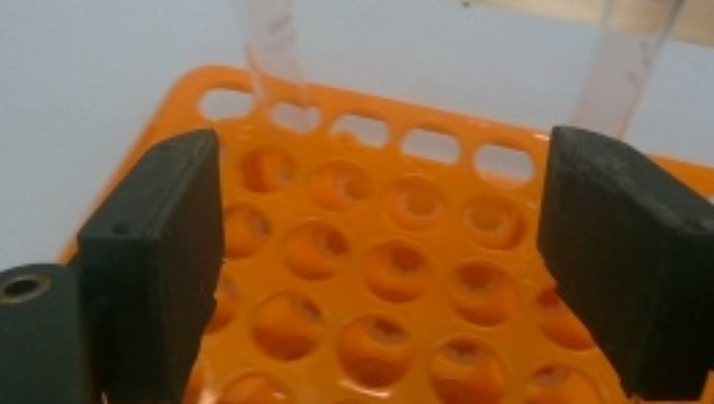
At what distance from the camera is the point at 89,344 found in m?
0.064

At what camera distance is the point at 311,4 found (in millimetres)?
298

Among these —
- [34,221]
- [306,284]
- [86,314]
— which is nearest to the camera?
[86,314]

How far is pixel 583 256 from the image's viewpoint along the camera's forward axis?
9.2 cm

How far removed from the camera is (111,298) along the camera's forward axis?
0.072m

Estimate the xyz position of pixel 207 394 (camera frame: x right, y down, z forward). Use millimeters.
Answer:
(-35, 44, 138)

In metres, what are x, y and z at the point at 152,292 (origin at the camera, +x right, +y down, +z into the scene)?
(-0.025, 0.011, 0.072)

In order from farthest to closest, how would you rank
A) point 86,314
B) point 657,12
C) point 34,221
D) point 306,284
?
point 34,221
point 306,284
point 657,12
point 86,314

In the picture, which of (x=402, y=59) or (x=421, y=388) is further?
(x=402, y=59)

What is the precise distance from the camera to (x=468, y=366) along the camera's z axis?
0.474 ft

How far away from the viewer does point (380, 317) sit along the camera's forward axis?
0.151 m

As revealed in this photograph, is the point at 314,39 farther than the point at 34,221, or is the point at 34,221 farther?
the point at 314,39

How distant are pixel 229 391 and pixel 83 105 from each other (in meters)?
0.169

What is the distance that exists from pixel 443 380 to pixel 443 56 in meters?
0.175

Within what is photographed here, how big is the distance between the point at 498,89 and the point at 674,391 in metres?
0.202

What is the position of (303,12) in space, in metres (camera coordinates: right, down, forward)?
(-0.027, -0.095, 0.294)

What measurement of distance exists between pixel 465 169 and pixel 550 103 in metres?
0.104

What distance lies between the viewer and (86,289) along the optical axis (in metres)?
0.071

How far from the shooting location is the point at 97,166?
0.236 m

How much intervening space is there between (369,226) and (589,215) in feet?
0.269

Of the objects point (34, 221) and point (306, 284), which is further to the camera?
point (34, 221)

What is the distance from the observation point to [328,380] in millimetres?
141

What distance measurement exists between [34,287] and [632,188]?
77mm
